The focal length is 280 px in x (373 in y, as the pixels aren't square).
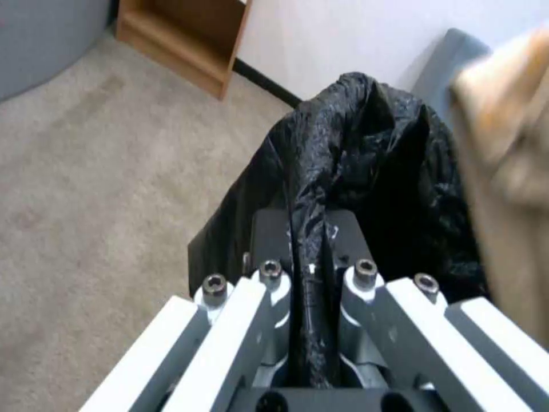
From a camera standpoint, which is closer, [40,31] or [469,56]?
[40,31]

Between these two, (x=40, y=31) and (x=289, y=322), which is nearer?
(x=289, y=322)

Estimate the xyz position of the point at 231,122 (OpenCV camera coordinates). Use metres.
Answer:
(-0.154, -0.225, 1.011)

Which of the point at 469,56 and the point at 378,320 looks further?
the point at 469,56

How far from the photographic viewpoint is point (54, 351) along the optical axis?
377 millimetres

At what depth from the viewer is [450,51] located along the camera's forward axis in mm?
1198

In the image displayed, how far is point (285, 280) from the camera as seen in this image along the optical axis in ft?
0.299

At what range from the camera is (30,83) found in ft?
2.049

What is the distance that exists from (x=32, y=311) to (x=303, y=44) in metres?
1.218

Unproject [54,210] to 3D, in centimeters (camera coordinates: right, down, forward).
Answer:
(-39.3, 0.6, 49.5)

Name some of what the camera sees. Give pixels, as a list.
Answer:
- black bag liner (342, 171)

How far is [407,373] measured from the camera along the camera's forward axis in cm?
7.1

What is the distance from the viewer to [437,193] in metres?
0.205

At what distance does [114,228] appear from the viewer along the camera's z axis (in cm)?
53.2

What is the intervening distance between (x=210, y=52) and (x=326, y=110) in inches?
43.94

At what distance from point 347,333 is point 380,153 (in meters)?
0.117

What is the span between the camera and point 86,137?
63.5 centimetres

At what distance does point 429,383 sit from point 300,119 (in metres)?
0.100
